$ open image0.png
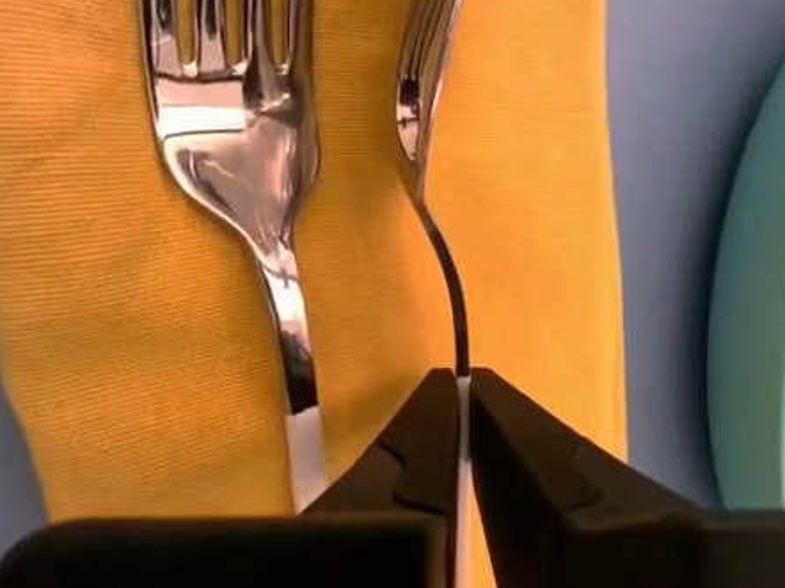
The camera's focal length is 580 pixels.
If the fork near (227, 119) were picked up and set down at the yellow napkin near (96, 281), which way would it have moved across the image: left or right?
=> left
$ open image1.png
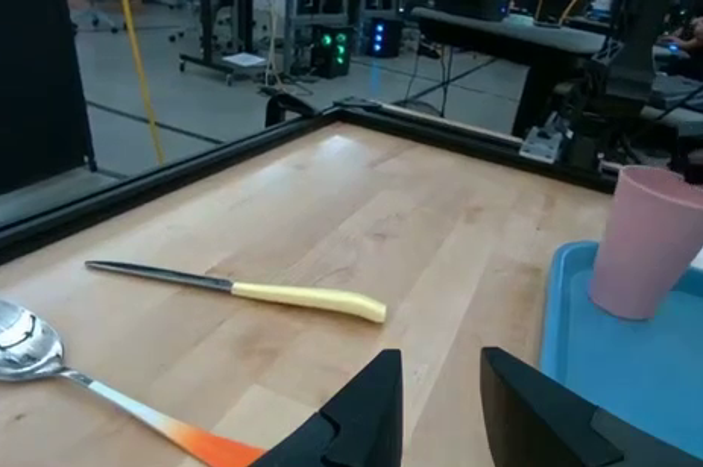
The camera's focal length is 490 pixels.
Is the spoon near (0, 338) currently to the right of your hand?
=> no
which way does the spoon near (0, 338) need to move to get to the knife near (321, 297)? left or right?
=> right
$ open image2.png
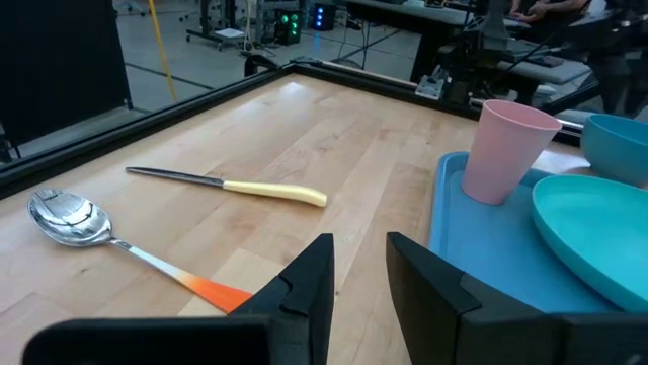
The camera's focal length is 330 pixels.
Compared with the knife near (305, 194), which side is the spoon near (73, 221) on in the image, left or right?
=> left
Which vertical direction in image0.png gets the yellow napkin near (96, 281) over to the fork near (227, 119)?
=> up
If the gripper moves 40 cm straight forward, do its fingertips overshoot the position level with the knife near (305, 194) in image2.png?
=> yes
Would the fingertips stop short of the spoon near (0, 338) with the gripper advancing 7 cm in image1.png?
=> yes
